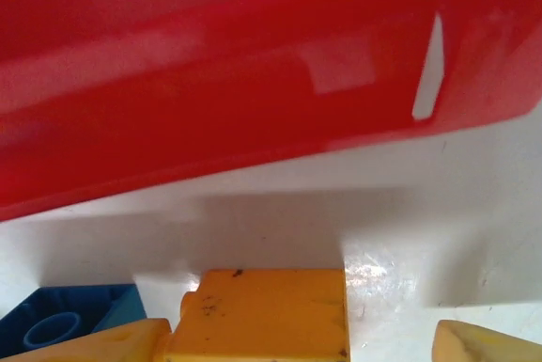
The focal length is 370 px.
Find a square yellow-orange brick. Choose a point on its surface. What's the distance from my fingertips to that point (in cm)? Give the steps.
Where the fingertips would meet: at (304, 337), depth ≈ 9.4 cm
Square yellow-orange brick: at (257, 359), depth ≈ 7.3 cm
Ahead = object depth − fingertip depth = 7.3 − 9.4 = -2.1 cm
Right of the fingertips ≈ -1.0 cm
Down from the fingertips ≈ -0.3 cm
Total distance = √(ahead² + right² + down²) = √((-2.1)² + (-1.0)² + (-0.3)²) = 2.3 cm
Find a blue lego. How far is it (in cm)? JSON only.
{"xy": [57, 313], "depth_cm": 10.7}
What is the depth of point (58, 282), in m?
0.108
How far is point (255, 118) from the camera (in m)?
0.084
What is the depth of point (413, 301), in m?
0.102
